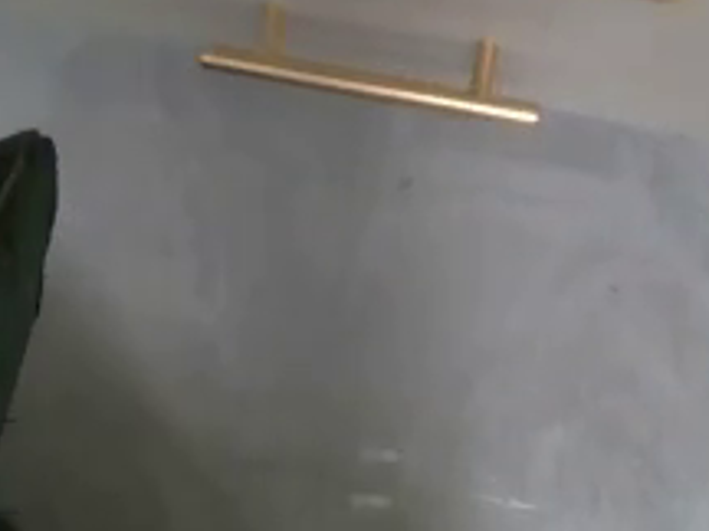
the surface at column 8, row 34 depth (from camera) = 67.2 cm
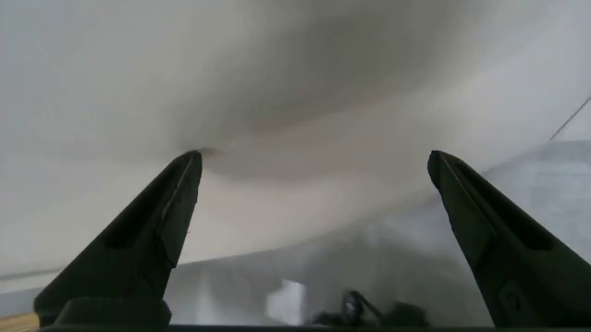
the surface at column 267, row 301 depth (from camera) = 82.5 cm
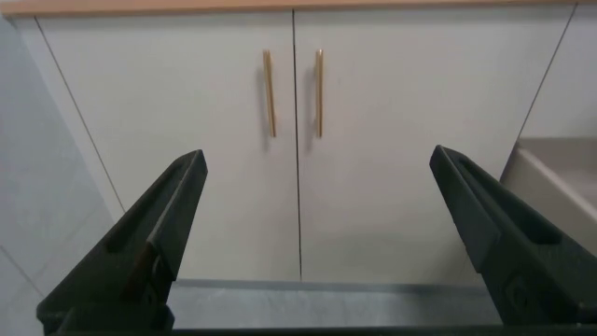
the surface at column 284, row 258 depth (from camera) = 74.2 cm
